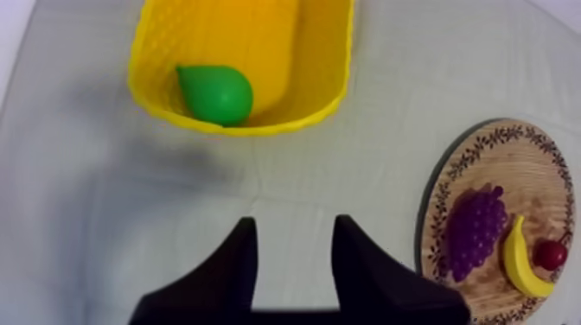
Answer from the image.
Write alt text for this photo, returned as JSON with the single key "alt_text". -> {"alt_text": "A view past two dark gripper fingers shows a yellow container with a green object inside, and a round wooden board holding purple grapes, a banana and a small red fruit."}
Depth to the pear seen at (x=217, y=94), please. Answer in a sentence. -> The distance between the lens and the pear seen at (x=217, y=94) is 33.4 centimeters.
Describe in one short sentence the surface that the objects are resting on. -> They rest on a pale grey-white surface that looks like a lightly creased cloth.
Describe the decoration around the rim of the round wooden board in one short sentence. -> A dark, leafy vine-like pattern runs around the rim.
